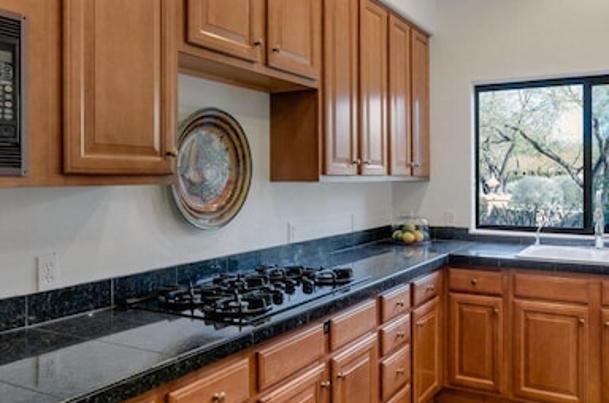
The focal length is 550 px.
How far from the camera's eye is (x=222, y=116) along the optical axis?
258 centimetres

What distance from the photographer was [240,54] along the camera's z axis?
2.19 metres

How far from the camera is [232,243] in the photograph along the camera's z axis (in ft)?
8.79

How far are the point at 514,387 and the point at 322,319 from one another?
1709mm

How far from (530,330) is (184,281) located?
79.6 inches

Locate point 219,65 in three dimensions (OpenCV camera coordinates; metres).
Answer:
(-0.34, -0.55, 2.20)

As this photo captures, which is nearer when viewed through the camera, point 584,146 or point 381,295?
point 381,295

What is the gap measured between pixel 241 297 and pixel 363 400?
0.87 metres

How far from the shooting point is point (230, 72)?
236cm

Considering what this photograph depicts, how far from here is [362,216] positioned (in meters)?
3.77

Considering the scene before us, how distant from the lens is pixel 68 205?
1972mm

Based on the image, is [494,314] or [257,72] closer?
[257,72]

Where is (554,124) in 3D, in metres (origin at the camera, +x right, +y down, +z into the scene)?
(1.78, -0.55, 3.75)

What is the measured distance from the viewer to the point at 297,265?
286 cm

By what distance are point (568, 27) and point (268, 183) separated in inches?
92.0

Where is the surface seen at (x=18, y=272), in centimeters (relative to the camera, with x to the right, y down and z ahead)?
(-90, 22, 182)

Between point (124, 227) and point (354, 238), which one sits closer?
point (124, 227)

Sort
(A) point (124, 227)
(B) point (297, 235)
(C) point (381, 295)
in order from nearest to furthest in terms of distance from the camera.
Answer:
(A) point (124, 227)
(C) point (381, 295)
(B) point (297, 235)

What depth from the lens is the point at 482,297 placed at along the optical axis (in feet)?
10.8

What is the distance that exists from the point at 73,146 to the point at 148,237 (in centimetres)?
74

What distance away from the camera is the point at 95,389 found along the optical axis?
51.7 inches

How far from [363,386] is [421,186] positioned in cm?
197

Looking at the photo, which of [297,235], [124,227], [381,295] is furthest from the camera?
[297,235]
